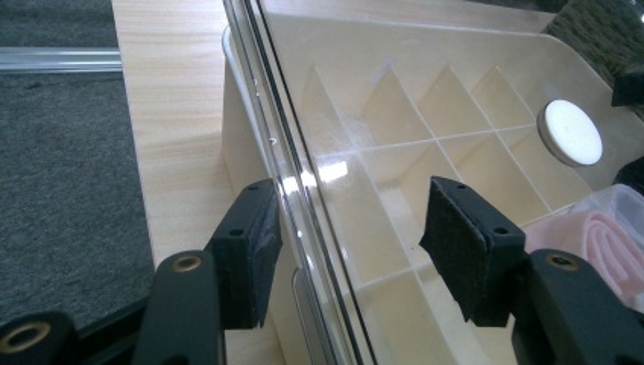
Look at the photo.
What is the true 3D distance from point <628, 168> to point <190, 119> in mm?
300
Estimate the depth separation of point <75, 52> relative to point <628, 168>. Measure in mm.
692
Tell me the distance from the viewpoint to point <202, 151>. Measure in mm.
198
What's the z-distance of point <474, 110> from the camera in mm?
233
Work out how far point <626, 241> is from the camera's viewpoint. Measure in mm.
160
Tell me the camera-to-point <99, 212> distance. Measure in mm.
761
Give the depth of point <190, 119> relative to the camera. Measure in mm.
206
